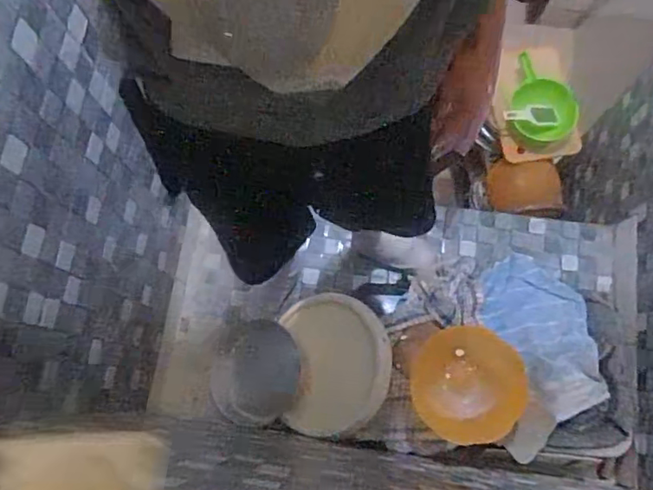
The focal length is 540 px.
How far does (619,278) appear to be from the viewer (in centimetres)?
126.5

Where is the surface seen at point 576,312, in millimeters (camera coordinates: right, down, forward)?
(551, 148, 1198)

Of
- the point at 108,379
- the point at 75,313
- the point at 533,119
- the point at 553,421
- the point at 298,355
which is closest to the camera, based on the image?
the point at 75,313

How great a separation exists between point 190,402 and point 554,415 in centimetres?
77.3

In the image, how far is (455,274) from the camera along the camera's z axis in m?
1.305

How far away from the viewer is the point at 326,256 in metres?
1.350

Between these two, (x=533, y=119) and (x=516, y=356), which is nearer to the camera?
(x=516, y=356)

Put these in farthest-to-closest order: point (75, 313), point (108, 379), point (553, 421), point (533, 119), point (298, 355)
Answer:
point (533, 119), point (298, 355), point (553, 421), point (108, 379), point (75, 313)

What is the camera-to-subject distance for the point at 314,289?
130.2 centimetres

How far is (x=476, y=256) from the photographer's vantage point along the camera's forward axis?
133.0 cm

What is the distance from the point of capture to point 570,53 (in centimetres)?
213.6

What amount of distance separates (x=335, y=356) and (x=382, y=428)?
0.628 feet

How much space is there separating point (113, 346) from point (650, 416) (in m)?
1.019

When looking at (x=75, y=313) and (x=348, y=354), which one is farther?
(x=348, y=354)

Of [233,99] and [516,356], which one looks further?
[516,356]

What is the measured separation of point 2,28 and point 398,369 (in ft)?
2.873

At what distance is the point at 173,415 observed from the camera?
1202 mm

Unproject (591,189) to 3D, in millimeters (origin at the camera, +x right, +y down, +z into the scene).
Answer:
(728, -154, 1495)

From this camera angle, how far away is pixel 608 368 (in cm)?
120.1

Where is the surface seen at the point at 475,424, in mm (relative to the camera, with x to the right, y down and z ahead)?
(279, 335, 1013)

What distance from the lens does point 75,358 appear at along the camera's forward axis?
0.834 metres

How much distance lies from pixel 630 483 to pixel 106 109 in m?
1.194

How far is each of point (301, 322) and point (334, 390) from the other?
18.4cm
